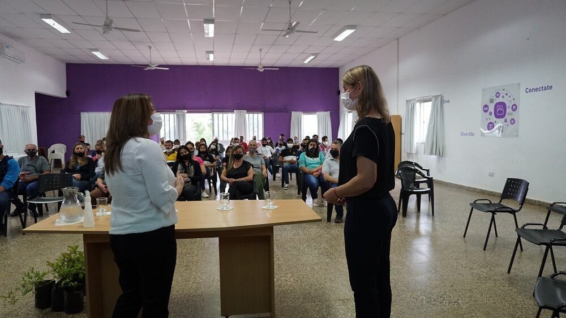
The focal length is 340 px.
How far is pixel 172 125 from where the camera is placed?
13945 millimetres

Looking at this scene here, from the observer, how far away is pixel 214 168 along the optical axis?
7965 mm

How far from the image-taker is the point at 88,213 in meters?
2.21

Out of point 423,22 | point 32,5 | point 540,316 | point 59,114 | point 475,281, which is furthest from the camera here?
point 59,114

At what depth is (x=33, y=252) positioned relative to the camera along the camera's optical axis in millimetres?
4023

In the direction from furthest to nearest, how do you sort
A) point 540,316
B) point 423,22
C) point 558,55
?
point 423,22, point 558,55, point 540,316

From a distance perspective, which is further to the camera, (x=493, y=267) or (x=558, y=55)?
(x=558, y=55)

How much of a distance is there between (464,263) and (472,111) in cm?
510

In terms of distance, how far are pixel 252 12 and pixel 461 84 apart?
16.6 ft

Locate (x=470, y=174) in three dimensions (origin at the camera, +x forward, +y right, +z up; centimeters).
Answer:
(760, 417, -35)

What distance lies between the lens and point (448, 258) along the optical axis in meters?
3.62

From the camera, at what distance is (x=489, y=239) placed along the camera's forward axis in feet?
13.9

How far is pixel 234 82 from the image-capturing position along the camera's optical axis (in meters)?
14.3

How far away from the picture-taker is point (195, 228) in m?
2.16

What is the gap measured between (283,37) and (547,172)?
714 cm

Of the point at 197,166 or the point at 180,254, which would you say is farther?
the point at 197,166

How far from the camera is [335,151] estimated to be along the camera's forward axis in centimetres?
534

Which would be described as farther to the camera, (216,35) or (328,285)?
(216,35)

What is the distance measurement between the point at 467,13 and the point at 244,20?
507 cm

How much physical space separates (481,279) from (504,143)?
181 inches

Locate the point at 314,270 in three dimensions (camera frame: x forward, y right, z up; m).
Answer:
(3.36, 0.31, -1.09)

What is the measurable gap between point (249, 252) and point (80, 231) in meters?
1.11

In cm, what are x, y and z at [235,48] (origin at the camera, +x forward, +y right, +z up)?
(1127, -158, 363)
